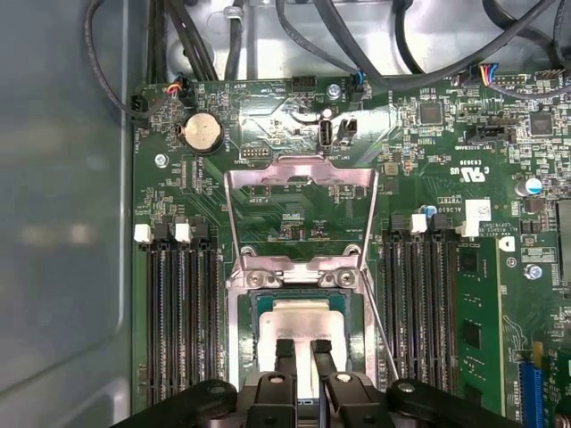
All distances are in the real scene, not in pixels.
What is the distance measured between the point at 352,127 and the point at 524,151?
9.2 centimetres

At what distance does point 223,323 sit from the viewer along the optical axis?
0.185 metres

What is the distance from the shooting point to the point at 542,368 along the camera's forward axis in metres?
0.167

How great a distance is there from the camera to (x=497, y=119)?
0.186 meters

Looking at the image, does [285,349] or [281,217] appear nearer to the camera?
[285,349]

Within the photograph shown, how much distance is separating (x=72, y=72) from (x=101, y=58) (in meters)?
0.027

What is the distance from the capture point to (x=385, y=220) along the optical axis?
0.609ft

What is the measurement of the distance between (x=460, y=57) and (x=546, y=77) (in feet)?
0.147

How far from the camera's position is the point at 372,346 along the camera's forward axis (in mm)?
181

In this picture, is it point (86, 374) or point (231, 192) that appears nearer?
point (86, 374)

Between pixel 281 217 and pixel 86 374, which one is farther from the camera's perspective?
pixel 281 217

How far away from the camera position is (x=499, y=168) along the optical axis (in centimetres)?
18.6

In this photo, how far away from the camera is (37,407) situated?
123 millimetres

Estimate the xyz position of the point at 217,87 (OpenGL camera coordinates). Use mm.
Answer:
(-36, 72, -195)

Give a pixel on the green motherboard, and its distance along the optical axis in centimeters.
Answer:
(294,107), 19.2 centimeters

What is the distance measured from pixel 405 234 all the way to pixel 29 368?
16.6 cm

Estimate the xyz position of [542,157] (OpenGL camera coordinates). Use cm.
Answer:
(13.7, 3.2, -18.5)

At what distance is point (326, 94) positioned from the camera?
19.2 centimetres
